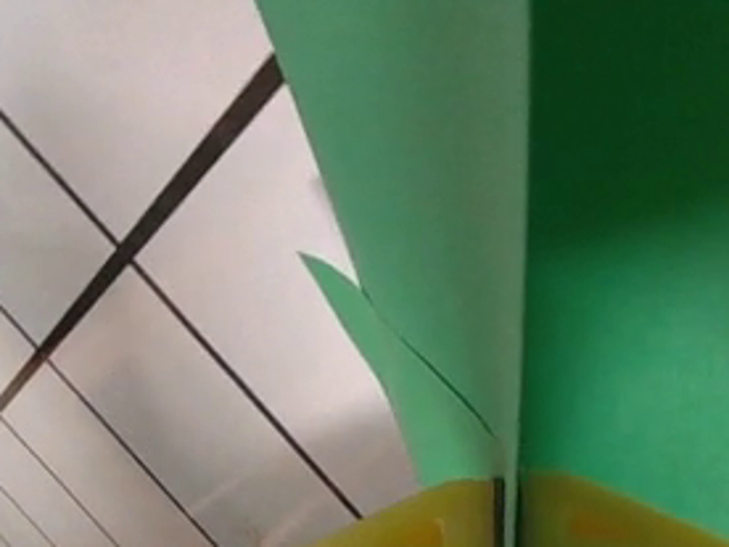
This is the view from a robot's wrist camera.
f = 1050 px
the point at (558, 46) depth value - 9.3 cm
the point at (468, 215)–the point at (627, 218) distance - 2.9 cm
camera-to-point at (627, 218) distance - 10.1 cm
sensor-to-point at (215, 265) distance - 19.2 cm
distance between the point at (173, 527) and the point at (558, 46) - 26.3 cm
